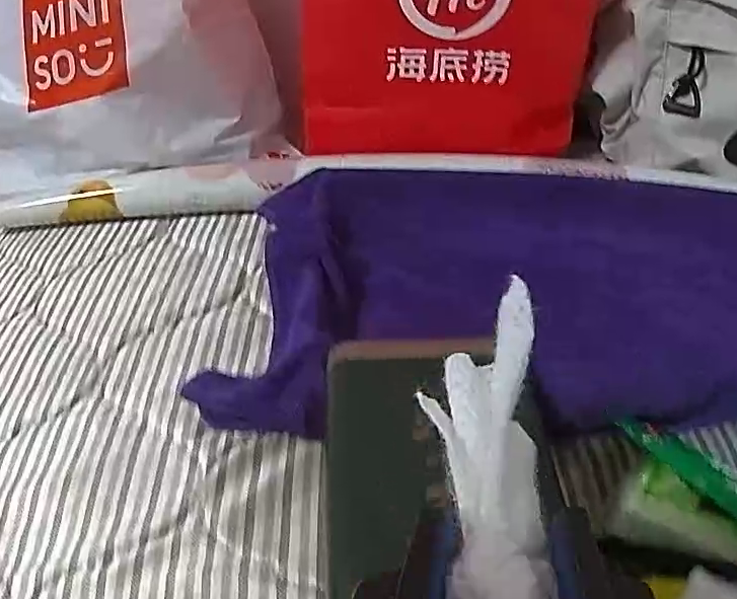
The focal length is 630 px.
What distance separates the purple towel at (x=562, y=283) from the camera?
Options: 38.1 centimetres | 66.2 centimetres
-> 38.1 centimetres
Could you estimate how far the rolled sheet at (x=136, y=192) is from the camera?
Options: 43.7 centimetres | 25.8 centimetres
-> 43.7 centimetres
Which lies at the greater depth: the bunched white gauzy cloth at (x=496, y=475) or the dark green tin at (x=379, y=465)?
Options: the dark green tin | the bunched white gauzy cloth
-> the dark green tin
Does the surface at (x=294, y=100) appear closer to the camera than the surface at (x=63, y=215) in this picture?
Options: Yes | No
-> No
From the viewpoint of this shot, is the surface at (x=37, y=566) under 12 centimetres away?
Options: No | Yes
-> No
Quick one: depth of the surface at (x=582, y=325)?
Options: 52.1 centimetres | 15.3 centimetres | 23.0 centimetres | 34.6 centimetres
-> 34.6 centimetres
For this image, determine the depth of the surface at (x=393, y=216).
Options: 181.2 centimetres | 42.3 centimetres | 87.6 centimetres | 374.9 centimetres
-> 42.3 centimetres
